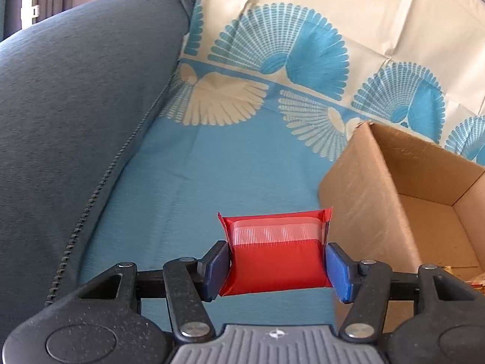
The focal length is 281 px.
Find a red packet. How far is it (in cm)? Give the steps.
Position in the image: (276, 260)
Endpoints: (273, 215), (277, 291)
Span in pixels = sqrt((277 - 273)**2 + (291 - 215)**2) = 76 px
True span ~ 4.1 cm
Distance = focal length * true span / span in pixels = 281 * 4.1 / 76 = 15.2 cm
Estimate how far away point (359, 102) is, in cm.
55.8
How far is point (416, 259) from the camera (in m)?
0.190
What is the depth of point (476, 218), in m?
0.398
